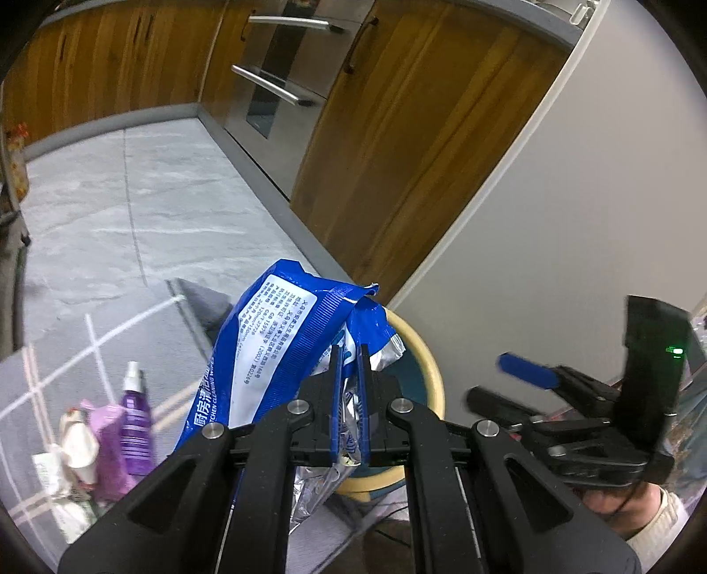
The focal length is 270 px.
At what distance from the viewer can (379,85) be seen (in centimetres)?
41.2

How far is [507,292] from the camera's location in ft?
0.959

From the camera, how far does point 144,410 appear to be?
0.198m

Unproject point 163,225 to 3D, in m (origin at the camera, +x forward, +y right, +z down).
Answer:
(0.639, -0.542, -0.186)

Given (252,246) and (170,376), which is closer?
(170,376)

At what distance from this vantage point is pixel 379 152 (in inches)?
18.61

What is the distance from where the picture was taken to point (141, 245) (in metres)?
0.568

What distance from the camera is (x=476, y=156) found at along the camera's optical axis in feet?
1.159

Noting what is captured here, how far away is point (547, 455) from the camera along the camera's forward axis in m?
0.082

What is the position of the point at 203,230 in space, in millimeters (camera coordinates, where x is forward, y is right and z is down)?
(689, -424, -170)

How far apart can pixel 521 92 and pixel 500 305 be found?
31.9 cm

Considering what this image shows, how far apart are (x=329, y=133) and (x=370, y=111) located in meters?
0.128

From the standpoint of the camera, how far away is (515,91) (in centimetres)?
26.2

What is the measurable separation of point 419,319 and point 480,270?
5.07 inches

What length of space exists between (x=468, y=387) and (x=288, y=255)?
57.9cm

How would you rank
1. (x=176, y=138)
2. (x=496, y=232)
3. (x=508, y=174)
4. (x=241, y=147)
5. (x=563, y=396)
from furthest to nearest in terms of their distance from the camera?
1. (x=176, y=138)
2. (x=241, y=147)
3. (x=496, y=232)
4. (x=508, y=174)
5. (x=563, y=396)

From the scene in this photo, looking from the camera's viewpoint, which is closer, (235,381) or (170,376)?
(235,381)

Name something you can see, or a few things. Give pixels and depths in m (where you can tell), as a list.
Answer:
- grey checked mat (66,353)
- pale wall (574,221): 0.209 m
- purple spray bottle (135,420): 0.180 m
- yellow-rimmed blue bin (431,367): 0.358 m
